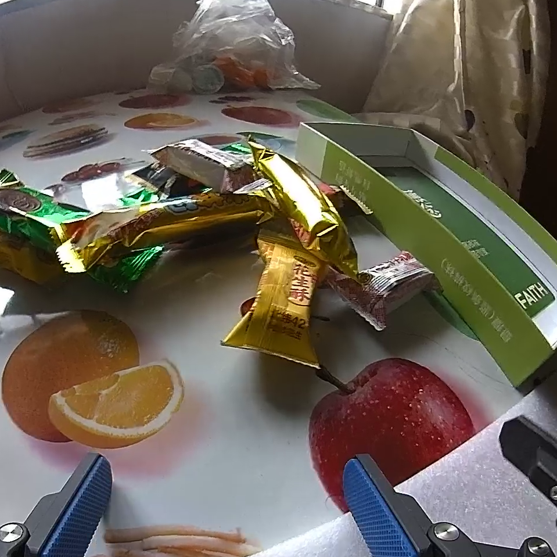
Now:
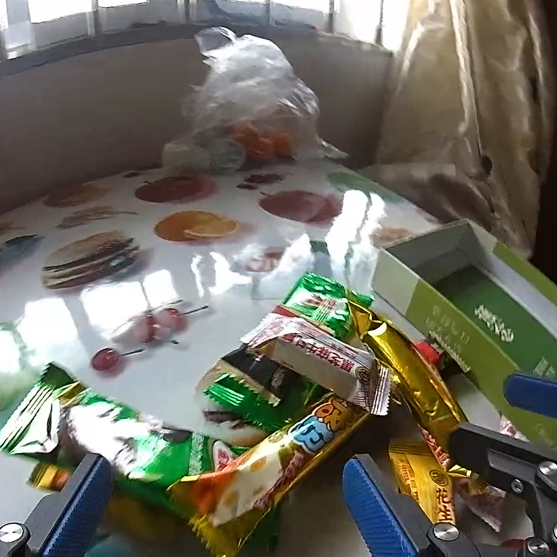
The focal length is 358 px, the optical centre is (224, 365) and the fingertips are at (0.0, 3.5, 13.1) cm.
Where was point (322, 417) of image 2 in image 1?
[193, 198]
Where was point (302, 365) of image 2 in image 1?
[187, 167]
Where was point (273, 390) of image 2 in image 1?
[165, 190]
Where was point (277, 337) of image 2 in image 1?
[169, 146]
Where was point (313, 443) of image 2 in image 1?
[175, 207]
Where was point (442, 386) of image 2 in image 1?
[328, 204]
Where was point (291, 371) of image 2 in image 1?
[180, 175]
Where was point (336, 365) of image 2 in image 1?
[209, 160]
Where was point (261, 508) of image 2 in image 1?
[113, 237]
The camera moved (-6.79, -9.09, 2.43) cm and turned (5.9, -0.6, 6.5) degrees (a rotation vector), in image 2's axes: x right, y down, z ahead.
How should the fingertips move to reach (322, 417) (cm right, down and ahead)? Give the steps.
Same point in image 1: (193, 198)
Lens distortion: too large to triangulate
Estimated depth ≈ 15.5 cm
Right of the camera ≈ 4.4 cm
Down from the camera ≈ 2.3 cm
From the fingertips = (right, down, depth) - fingertips = (4.4, 2.3, 15.5) - (0.0, 3.5, 13.1) = (4.4, -1.2, 2.4) cm
Between the fingers? no
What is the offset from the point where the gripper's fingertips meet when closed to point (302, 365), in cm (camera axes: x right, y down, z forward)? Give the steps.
Same point in image 1: (187, 167)
Lens distortion: too large to triangulate
Estimated depth ≈ 16.6 cm
Right of the camera = (x - centre x) · depth / focal length = (302 - 224) · 16.6 / 358 = 3.6 cm
Down from the camera = (y - centre y) · depth / focal length = (365 - 365) · 16.6 / 358 = 0.0 cm
From the fingertips = (right, down, depth) - fingertips = (3.6, 0.0, 16.6) - (0.0, 3.5, 13.1) = (3.6, -3.5, 3.5) cm
Between the fingers? no
